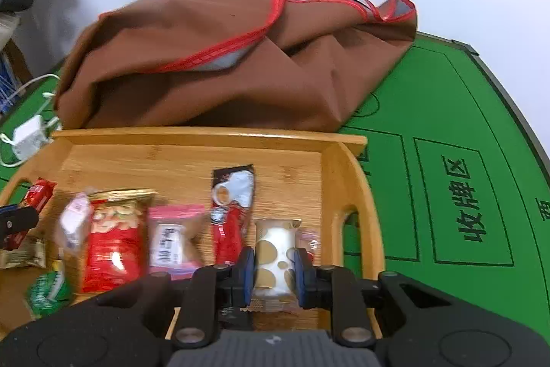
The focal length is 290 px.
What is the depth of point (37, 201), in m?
0.192
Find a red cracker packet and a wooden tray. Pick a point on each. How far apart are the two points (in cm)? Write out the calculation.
Red cracker packet: pixel (232, 185), depth ~ 23.4 cm
Wooden tray: pixel (310, 176), depth ~ 25.4 cm
Difference across the image ~ 6.8 cm
Depth difference = 25.4 - 23.4 = 2.0 cm
Distance = sqrt(difference across the image**2 + depth difference**2) = sqrt(6.8**2 + 2.0**2) = 7.1 cm
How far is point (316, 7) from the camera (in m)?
0.311
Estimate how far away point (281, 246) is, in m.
0.149
